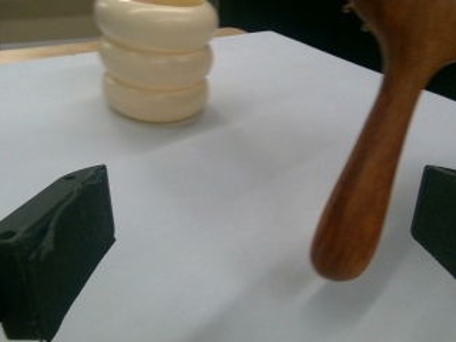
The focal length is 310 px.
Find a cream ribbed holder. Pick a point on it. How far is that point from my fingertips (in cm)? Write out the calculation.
Where the fingertips would meet: pixel (257, 176), depth ≈ 11.2 cm
Cream ribbed holder: pixel (158, 32), depth ≈ 23.5 cm
Forward = object depth - fingertip depth = 23.5 - 11.2 = 12.3 cm
Right of the fingertips ≈ -6.4 cm
Down from the fingertips ≈ -10.8 cm
Straight-line distance = √(forward² + right² + down²) = √(12.3² + (-6.4)² + (-10.8)²) = 17.6 cm
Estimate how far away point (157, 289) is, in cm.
16.2
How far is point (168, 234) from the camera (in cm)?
19.1
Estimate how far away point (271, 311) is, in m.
0.162
